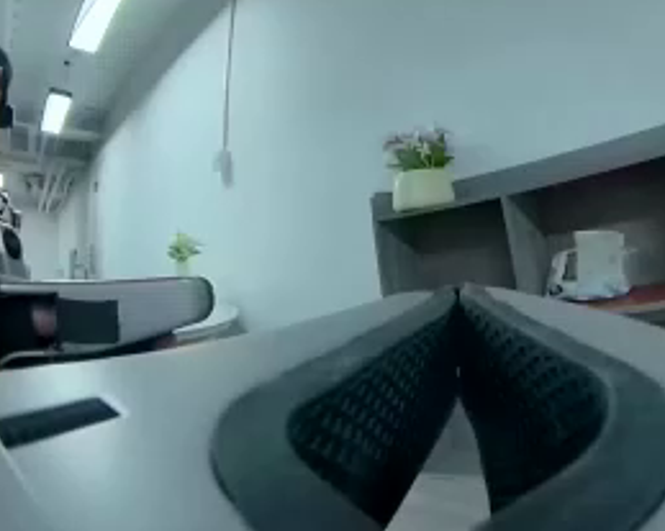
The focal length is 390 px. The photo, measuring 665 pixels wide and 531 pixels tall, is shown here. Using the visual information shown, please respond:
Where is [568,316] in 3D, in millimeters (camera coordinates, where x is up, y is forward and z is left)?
(-16, 87, -55)

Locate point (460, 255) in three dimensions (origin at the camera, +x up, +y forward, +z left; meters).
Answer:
(0.012, 0.831, -0.270)

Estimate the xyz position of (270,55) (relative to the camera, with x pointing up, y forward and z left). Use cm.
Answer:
(77.0, 138.5, 27.8)

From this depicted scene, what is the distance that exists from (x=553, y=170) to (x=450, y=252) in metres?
0.299

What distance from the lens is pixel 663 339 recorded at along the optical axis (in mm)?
69

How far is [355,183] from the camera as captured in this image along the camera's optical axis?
41.95 inches

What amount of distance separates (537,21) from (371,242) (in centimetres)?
68.3

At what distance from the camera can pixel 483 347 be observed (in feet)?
0.337

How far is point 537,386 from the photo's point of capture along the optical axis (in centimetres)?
8.3

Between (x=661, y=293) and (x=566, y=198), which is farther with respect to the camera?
(x=566, y=198)

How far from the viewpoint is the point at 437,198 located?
0.747m

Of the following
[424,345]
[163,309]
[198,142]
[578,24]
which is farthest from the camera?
[198,142]

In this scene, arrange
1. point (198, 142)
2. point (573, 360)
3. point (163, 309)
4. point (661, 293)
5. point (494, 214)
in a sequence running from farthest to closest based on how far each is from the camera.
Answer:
point (198, 142) > point (494, 214) > point (661, 293) > point (163, 309) > point (573, 360)

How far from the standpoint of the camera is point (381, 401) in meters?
0.092

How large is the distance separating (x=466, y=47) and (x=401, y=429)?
86.4cm

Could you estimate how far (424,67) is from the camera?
836mm

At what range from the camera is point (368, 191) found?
3.380 feet

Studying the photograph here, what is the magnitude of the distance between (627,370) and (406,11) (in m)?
1.046

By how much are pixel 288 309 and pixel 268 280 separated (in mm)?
144

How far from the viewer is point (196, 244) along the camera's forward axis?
1.695 meters

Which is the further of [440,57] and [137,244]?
[137,244]

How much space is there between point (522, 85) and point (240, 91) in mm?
1271

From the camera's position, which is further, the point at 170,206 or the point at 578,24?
the point at 170,206
